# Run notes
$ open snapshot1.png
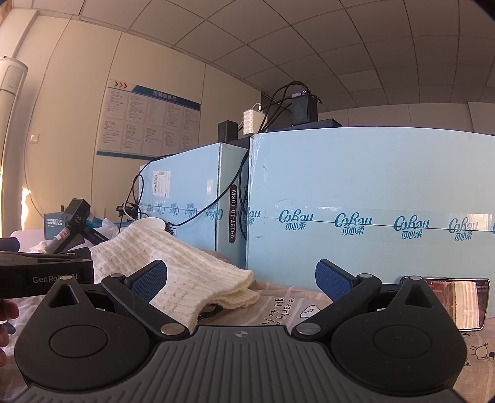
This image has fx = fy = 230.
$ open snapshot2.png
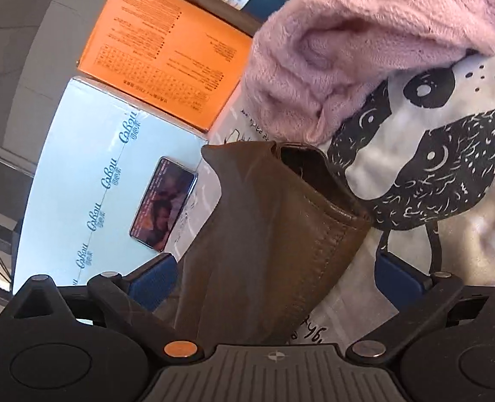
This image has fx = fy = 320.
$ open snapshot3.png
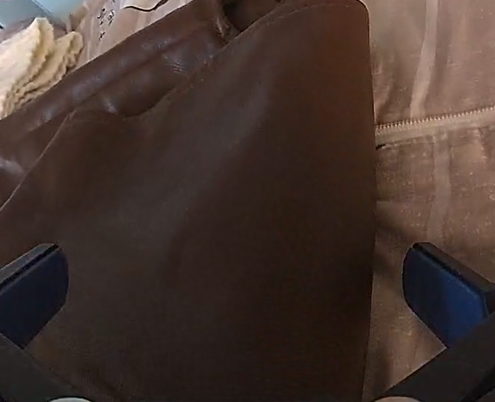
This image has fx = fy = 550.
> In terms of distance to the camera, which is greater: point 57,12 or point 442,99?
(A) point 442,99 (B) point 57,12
(B) point 57,12
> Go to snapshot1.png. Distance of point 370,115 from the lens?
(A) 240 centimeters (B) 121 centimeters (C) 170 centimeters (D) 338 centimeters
(D) 338 centimeters
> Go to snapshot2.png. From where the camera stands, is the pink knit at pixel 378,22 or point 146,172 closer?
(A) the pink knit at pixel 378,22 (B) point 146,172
(A) the pink knit at pixel 378,22
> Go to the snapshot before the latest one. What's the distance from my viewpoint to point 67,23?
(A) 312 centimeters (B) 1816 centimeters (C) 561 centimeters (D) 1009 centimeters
(A) 312 centimeters
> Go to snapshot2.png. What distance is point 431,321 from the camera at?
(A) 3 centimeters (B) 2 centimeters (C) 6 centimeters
(C) 6 centimeters
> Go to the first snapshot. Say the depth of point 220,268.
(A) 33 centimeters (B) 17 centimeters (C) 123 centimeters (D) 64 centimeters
(A) 33 centimeters
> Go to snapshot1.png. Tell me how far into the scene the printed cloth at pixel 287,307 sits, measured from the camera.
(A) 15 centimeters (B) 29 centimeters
(B) 29 centimeters
